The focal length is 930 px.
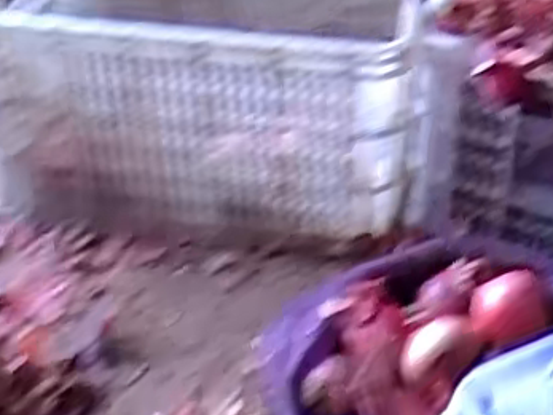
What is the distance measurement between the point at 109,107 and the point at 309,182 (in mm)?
248

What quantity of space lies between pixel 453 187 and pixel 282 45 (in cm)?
27.4

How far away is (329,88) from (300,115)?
0.06 metres

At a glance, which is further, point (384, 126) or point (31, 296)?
point (31, 296)

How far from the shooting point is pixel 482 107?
38.90 inches

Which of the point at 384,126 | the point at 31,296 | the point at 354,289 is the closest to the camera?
the point at 354,289

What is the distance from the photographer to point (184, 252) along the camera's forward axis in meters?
1.15

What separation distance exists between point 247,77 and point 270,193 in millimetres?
164

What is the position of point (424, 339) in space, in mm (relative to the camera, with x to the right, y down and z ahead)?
(138, 122, 868)

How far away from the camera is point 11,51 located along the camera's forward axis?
1.06m

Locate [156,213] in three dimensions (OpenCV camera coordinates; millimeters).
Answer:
(-147, 6, 1169)

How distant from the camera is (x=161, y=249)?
1150mm

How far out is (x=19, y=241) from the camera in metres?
1.20

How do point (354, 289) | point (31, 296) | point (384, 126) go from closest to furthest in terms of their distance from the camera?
point (354, 289) < point (384, 126) < point (31, 296)

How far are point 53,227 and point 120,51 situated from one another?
0.927 feet

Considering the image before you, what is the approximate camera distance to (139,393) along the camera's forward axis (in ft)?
3.26

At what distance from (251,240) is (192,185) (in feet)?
0.33

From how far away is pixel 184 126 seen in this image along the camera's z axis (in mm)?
1089

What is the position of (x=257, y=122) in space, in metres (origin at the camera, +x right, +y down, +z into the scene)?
(-0.021, -0.097, 1.054)

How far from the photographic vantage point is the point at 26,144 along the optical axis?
117.6 centimetres

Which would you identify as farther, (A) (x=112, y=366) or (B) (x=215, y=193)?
(B) (x=215, y=193)

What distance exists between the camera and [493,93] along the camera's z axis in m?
0.96
